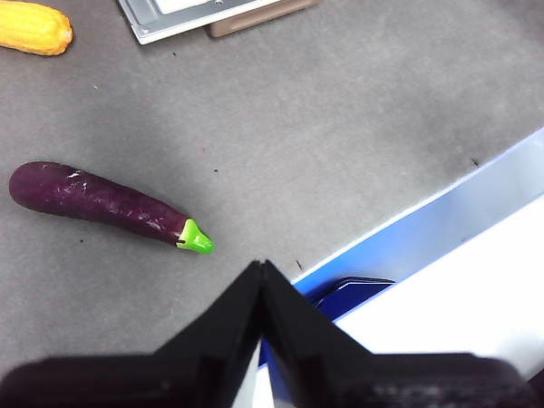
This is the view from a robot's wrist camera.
* **alignment offset from the tool axis to the corn cob near (15, 23):** left 221 millimetres / up 83 millimetres
* **the purple eggplant near (100, 201) side relative to gripper (left/right):** left
* **estimated depth of the purple eggplant near (100, 201):** 320 millimetres
